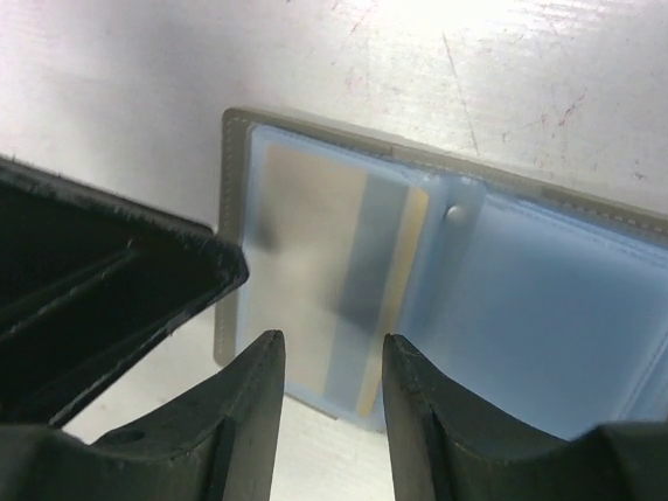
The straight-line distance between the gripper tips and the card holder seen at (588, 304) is 7 cm.
